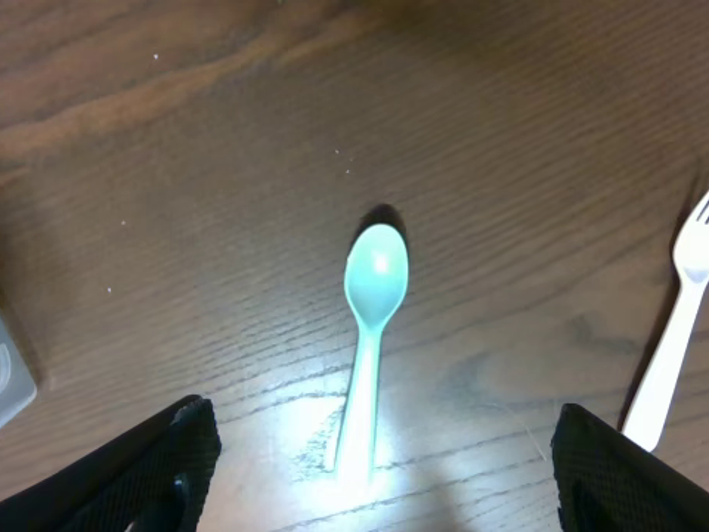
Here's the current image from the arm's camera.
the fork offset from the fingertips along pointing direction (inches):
6.4
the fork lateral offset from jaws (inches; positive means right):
6.6
